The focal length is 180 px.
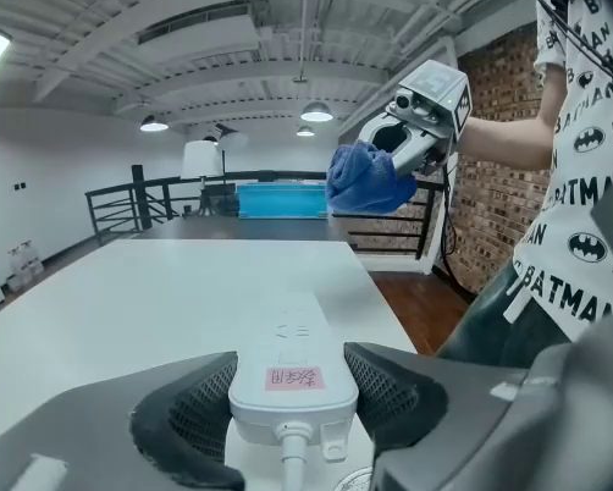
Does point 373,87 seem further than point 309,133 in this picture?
No

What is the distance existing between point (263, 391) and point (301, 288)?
0.766ft

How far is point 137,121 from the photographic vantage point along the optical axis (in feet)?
8.860

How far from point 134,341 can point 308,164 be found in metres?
5.227

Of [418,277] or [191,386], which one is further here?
[418,277]

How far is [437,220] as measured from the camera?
1.654m

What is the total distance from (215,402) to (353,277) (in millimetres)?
304

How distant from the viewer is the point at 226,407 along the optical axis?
6.3 centimetres

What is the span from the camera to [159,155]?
3475mm

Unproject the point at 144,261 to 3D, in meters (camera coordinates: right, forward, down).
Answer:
(-0.389, 0.345, 0.039)

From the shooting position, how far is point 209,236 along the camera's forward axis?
0.530 meters

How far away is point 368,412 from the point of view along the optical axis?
6.4cm

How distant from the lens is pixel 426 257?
5.909 feet

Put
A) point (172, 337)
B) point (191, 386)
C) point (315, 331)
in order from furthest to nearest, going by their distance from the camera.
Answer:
point (172, 337), point (315, 331), point (191, 386)

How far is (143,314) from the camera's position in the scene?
20.0 cm

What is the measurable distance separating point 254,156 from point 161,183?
12.001 feet

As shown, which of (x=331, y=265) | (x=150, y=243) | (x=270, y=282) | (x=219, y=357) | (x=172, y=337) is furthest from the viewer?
(x=150, y=243)

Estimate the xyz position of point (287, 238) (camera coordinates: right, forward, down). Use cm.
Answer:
(-5.4, 52.7, -1.9)

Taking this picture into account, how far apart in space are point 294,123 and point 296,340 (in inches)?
216.71

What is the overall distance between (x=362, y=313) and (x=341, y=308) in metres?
0.030

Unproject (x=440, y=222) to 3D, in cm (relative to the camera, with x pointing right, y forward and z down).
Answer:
(131.9, 163.3, -22.4)

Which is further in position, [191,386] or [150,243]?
[150,243]

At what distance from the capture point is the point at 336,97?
11.857ft
